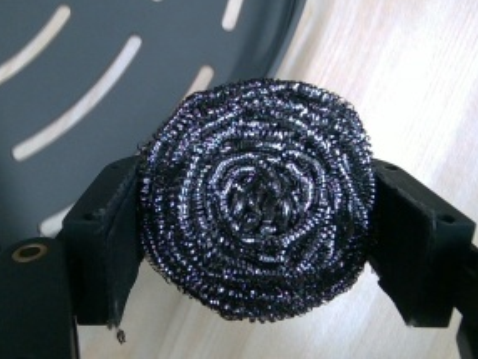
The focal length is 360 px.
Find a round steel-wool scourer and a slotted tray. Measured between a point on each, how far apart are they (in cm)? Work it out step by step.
Round steel-wool scourer: at (258, 179), depth ≈ 7.5 cm
Slotted tray: at (9, 129), depth ≈ 18.2 cm
Difference across the image ≈ 11.5 cm
Depth difference = 18.2 - 7.5 = 10.7 cm
Straight-line distance = sqrt(difference across the image^2 + depth difference^2) = sqrt(11.5^2 + 10.7^2) = 15.7 cm
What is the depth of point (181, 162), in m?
0.08
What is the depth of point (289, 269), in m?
0.08
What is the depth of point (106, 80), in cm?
18.4
